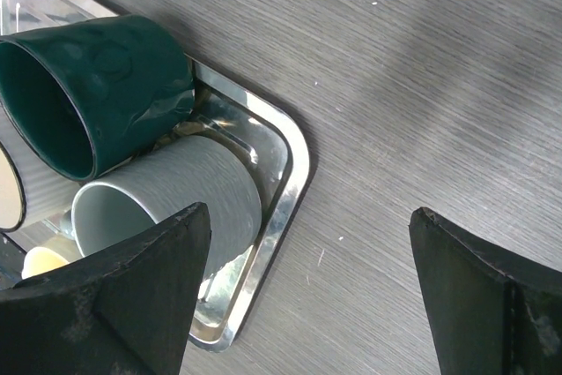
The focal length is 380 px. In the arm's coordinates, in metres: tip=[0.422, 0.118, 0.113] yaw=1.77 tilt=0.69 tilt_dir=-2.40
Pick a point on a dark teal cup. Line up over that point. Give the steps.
Dark teal cup: at (92, 77)
Where the gripper would land: (374, 153)
Gap right in the picture ≈ -0.137 m
Gap up in the picture ≈ 0.048 m
Picture right, in the arm's axes = (cos(yaw), sin(yaw)) = (cos(1.77), sin(1.77)) = (-0.198, 0.980)
Picture up, in the arm's axes = (-sin(yaw), cos(yaw)) = (-0.980, -0.198)
Move = gap right · picture right + gap up · picture up = -0.137 · (-0.198, 0.980) + 0.048 · (-0.980, -0.198) = (-0.020, -0.144) m
Goal = tip + move = (0.422, 0.118) + (-0.020, -0.144) = (0.402, -0.026) m
Length of the move = √((-0.020)² + (-0.144)²) = 0.145 m
Lined up already (within 0.02 m)? 0.145 ≥ 0.02, so no
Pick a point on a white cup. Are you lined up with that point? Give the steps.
White cup: at (190, 172)
Where the gripper would land: (374, 153)
Gap right in the picture ≈ -0.108 m
Gap up in the picture ≈ -0.013 m
Picture right, in the arm's axes = (cos(yaw), sin(yaw)) = (cos(1.77), sin(1.77)) = (-0.198, 0.980)
Picture up, in the arm's axes = (-sin(yaw), cos(yaw)) = (-0.980, -0.198)
Move = gap right · picture right + gap up · picture up = -0.108 · (-0.198, 0.980) + (-0.013) · (-0.980, -0.198) = (0.034, -0.103) m
Goal = tip + move = (0.422, 0.118) + (0.034, -0.103) = (0.456, 0.015) m
Length of the move = √(0.034² + (-0.103)²) = 0.108 m
Lined up (within 0.02 m)? 0.108 ≥ 0.02, so no
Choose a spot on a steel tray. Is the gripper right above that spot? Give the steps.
Steel tray: at (24, 0)
Where the gripper would land: (374, 153)
Gap right in the picture ≈ -0.312 m
Gap up in the picture ≈ 0.104 m
Picture right, in the arm's axes = (cos(yaw), sin(yaw)) = (cos(1.77), sin(1.77)) = (-0.198, 0.980)
Picture up, in the arm's axes = (-sin(yaw), cos(yaw)) = (-0.980, -0.198)
Move = gap right · picture right + gap up · picture up = -0.312 · (-0.198, 0.980) + 0.104 · (-0.980, -0.198) = (-0.040, -0.326) m
Goal = tip + move = (0.422, 0.118) + (-0.040, -0.326) = (0.382, -0.208) m
Length of the move = √((-0.040)² + (-0.326)²) = 0.328 m
Lined up (within 0.02 m)? 0.328 ≥ 0.02, so no
